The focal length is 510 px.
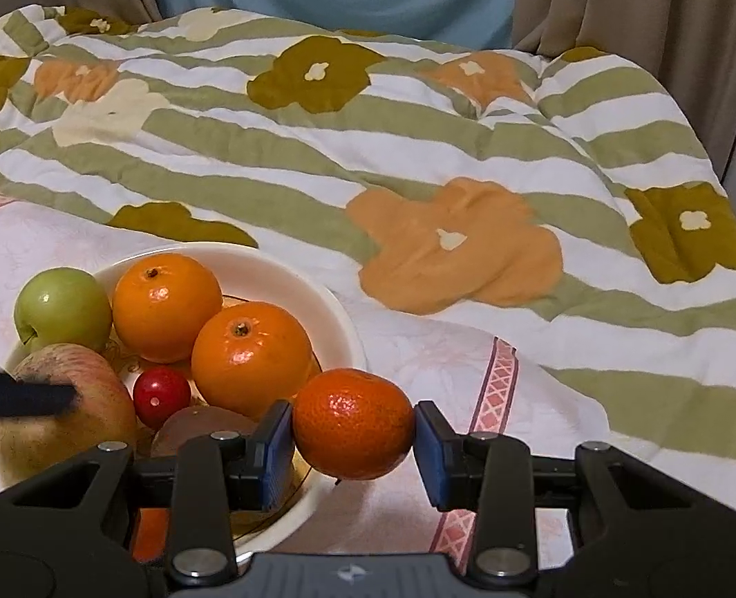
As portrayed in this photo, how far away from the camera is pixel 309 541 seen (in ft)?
0.694

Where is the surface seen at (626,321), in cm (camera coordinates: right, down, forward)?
(28.7, 2.5, 52.1)

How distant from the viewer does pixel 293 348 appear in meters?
0.233

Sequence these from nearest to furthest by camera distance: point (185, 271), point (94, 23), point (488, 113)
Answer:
point (185, 271)
point (488, 113)
point (94, 23)

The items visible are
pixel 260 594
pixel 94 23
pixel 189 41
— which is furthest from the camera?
pixel 94 23

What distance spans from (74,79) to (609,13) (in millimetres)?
1159

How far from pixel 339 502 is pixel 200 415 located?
7.5 cm

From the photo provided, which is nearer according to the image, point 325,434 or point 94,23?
point 325,434

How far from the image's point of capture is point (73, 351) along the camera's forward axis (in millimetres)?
197

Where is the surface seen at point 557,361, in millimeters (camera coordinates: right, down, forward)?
(196, 64, 506)

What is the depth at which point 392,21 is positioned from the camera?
1299mm

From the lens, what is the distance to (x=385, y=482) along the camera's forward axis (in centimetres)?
23.3

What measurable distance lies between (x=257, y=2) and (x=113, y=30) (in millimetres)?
452

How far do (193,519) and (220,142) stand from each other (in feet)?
2.585

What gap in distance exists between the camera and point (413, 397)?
264 mm

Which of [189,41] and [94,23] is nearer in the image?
[189,41]

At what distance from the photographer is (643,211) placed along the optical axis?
67.5 cm

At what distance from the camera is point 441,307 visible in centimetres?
57.1

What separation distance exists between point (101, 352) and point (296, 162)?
53.9 centimetres

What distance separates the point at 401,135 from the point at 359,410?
2.189 ft

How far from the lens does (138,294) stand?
0.804ft

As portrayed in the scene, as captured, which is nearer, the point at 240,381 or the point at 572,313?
the point at 240,381

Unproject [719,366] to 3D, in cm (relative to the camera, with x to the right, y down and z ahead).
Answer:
(36.2, 6.9, 43.8)
